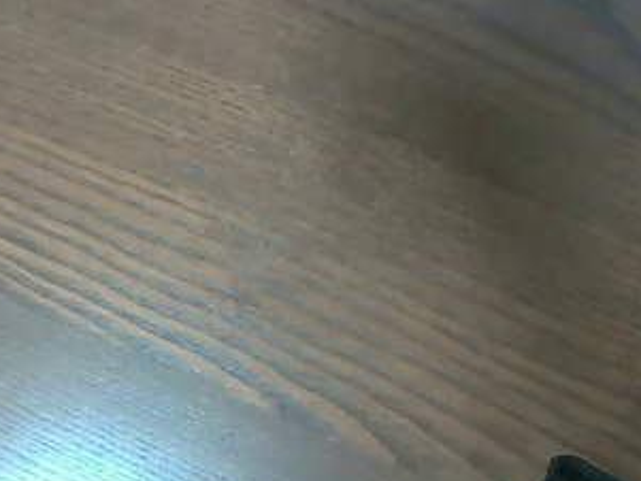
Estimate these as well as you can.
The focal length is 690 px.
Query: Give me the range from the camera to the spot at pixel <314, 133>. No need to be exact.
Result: 35 cm
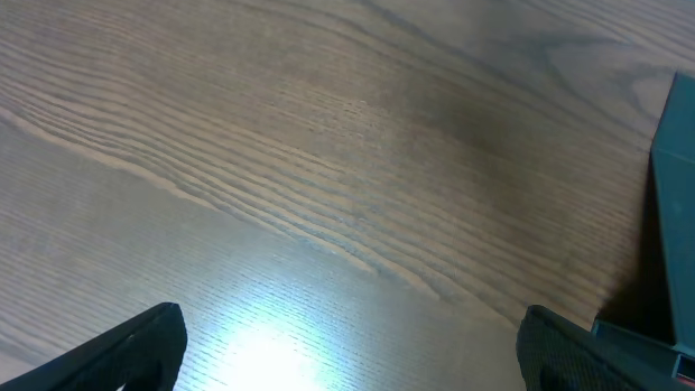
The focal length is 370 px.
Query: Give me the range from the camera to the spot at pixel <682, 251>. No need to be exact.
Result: 28 cm
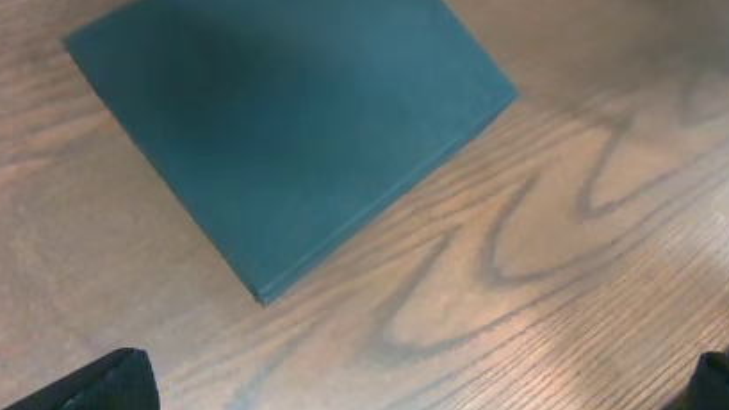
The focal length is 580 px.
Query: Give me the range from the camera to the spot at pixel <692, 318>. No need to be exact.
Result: 44 cm
